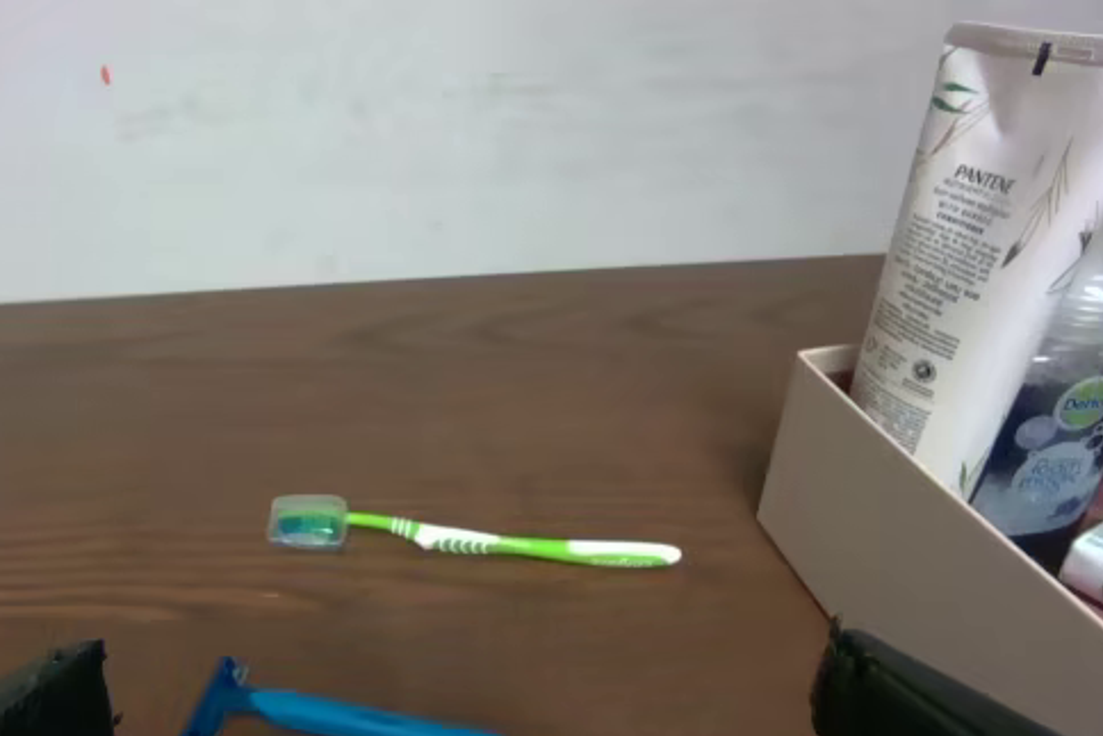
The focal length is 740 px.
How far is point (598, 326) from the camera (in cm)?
52.4
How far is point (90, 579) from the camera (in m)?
0.334
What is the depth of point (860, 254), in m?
0.619
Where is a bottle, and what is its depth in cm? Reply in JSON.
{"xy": [1076, 411], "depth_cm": 27.7}
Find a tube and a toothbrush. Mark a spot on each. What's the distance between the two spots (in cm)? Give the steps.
Tube: at (1047, 101), depth ≈ 21.1 cm
Toothbrush: at (313, 520), depth ≈ 34.7 cm
Offset across the image ≈ 27.4 cm
Depth offset = 34.7 − 21.1 = 13.6 cm
Distance = √(offset across the image² + depth offset²) = √(27.4² + 13.6²) = 30.6 cm
